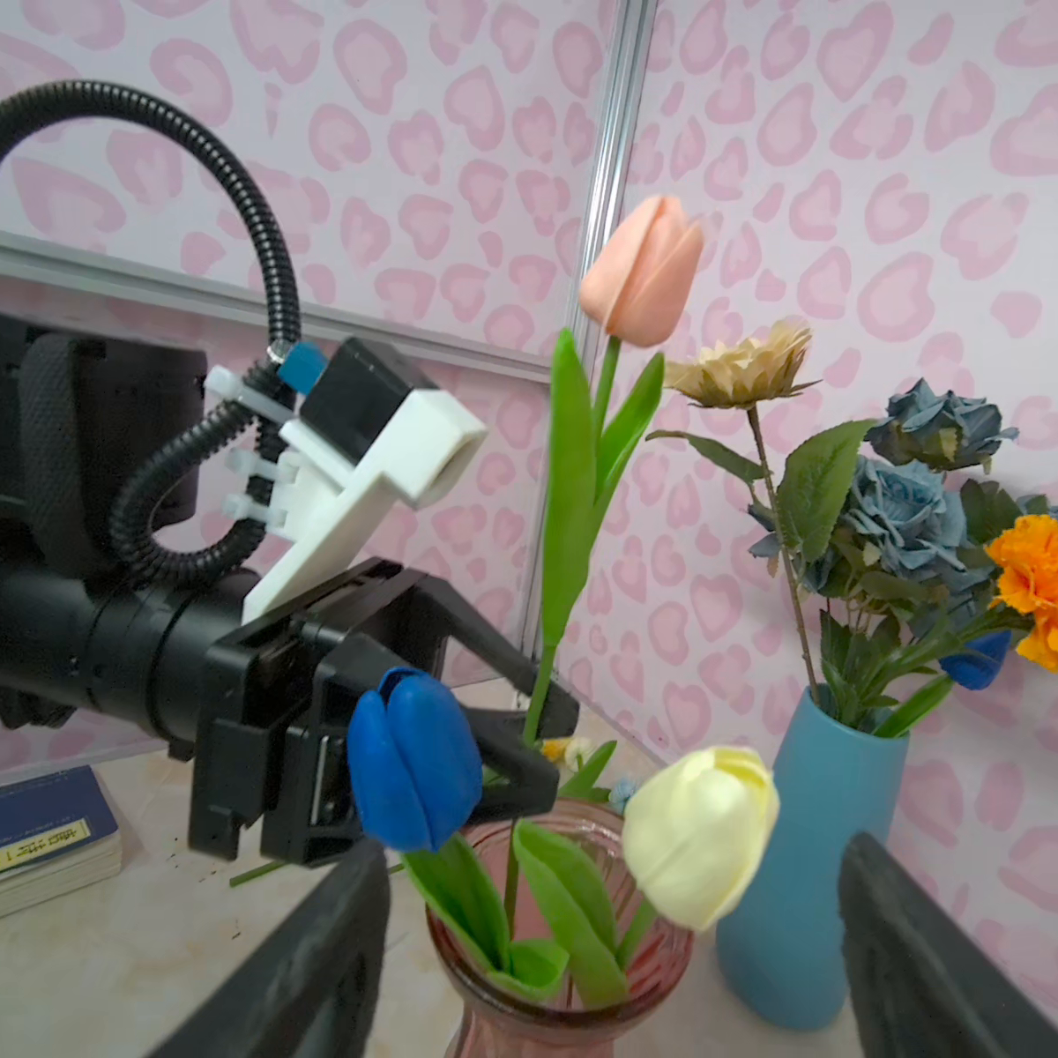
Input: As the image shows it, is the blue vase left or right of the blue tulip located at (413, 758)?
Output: Right
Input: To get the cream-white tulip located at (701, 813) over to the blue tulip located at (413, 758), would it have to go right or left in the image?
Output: Left
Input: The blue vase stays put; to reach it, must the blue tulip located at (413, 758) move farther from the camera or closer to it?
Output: Farther
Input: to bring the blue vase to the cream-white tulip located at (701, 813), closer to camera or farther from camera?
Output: Closer
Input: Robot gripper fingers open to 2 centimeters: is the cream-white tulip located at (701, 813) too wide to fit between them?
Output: Yep
